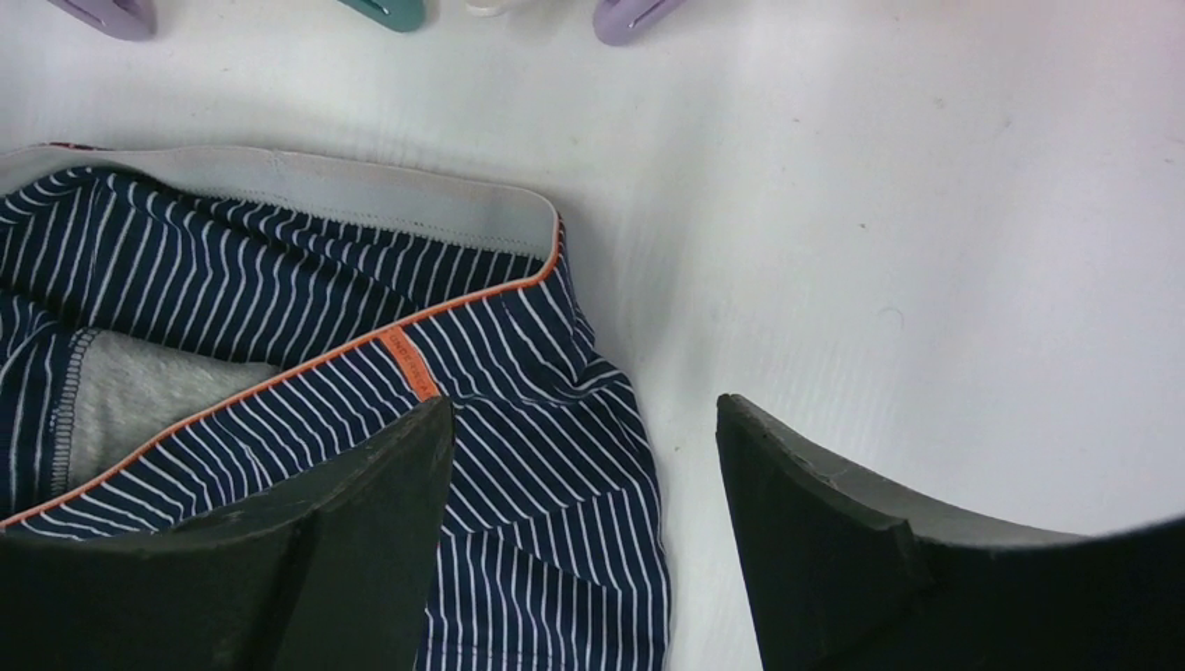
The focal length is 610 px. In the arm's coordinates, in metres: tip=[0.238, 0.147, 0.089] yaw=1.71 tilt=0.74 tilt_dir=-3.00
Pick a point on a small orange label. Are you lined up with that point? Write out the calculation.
Small orange label: at (397, 343)
Spot straight below the gripper: (585, 361)
Gap right in the picture ~ -0.064 m
Gap up in the picture ~ 0.007 m
Picture right, in the arm's axes = (cos(yaw), sin(yaw)) = (cos(1.71), sin(1.71)) = (-0.139, 0.990)
Picture up, in the arm's axes = (-sin(yaw), cos(yaw)) = (-0.990, -0.139)
Move = gap right * picture right + gap up * picture up = -0.064 * (-0.139, 0.990) + 0.007 * (-0.990, -0.139) = (0.002, -0.064) m
Goal = tip + move = (0.238, 0.147) + (0.002, -0.064) = (0.240, 0.083) m
Length of the move = sqrt(0.002**2 + (-0.064)**2) = 0.064 m
Lined up (within 0.02 m)? 0.064 >= 0.02, so no
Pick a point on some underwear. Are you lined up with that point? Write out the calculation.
Underwear: at (257, 294)
Spot straight below the gripper: (585, 361)
Gap right in the picture ~ -0.121 m
Gap up in the picture ~ 0.022 m
Picture right, in the arm's axes = (cos(yaw), sin(yaw)) = (cos(1.71), sin(1.71)) = (-0.139, 0.990)
Picture up, in the arm's axes = (-sin(yaw), cos(yaw)) = (-0.990, -0.139)
Move = gap right * picture right + gap up * picture up = -0.121 * (-0.139, 0.990) + 0.022 * (-0.990, -0.139) = (-0.005, -0.123) m
Goal = tip + move = (0.238, 0.147) + (-0.005, -0.123) = (0.233, 0.024) m
Length of the move = sqrt((-0.005)**2 + (-0.123)**2) = 0.123 m
Lined up (within 0.02 m)? 0.123 >= 0.02, so no
